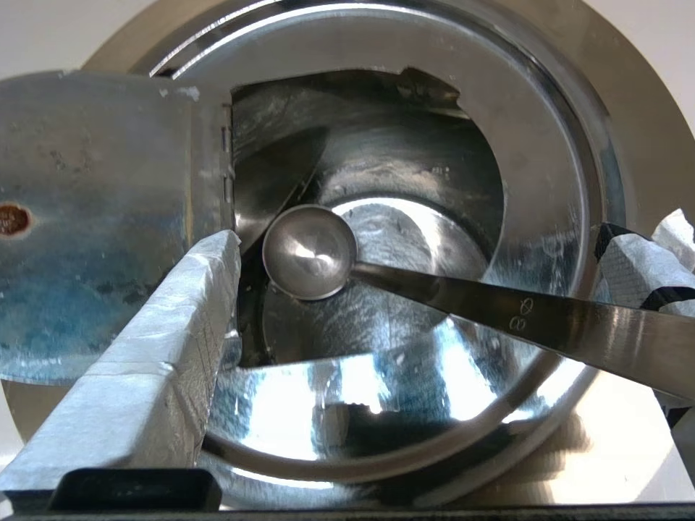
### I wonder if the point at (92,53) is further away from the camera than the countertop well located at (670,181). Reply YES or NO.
YES.

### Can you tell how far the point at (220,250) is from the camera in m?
0.111

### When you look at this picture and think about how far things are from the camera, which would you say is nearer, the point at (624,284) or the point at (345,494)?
point at (624,284)

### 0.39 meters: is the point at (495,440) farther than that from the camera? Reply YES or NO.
NO.

